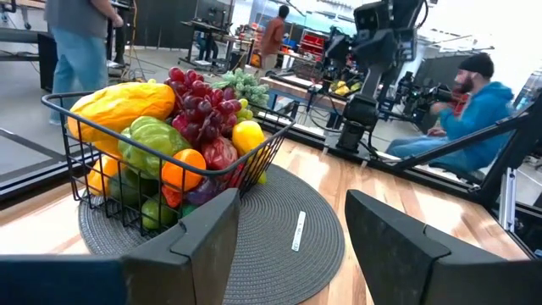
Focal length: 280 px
Operator: Still short of the green pepper seen at (149,131) after the jaws advance 20 centimetres straight ahead? Answer yes or no.
Robot: No.
Operator: Which way is the green pepper seen at (149,131), left or right of the gripper jaws? Answer in a sentence.
Robot: Aligning the TCP with the green pepper seen at (149,131) requires a shift to the left.
Operator: Which way is the red pepper seen at (218,151), left or right of the gripper jaws? Answer in a sentence.
Robot: The lateral correction needed for the red pepper seen at (218,151) is to the left.
